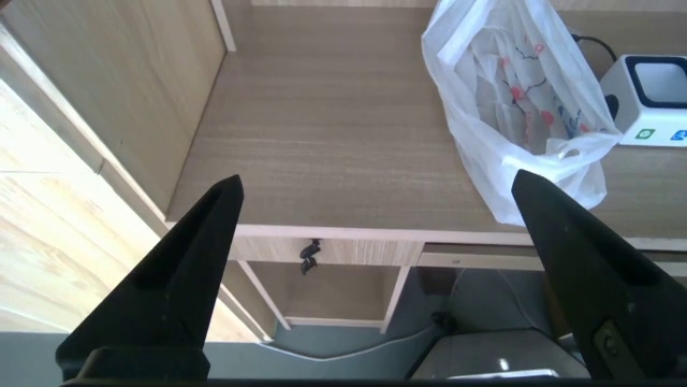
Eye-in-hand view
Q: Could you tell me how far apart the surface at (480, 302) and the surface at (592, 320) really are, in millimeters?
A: Approx. 1042 mm
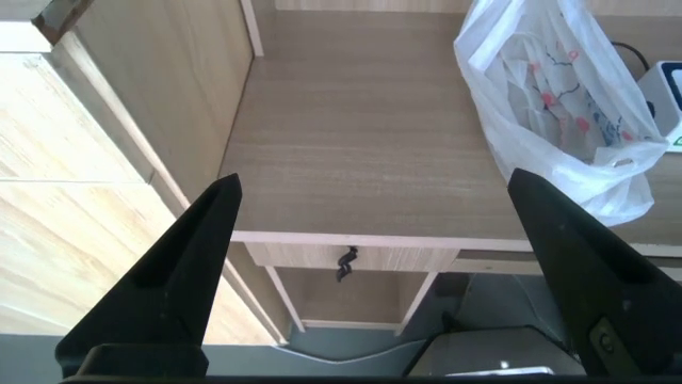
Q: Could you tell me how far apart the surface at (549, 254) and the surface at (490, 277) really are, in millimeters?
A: Approx. 1070 mm
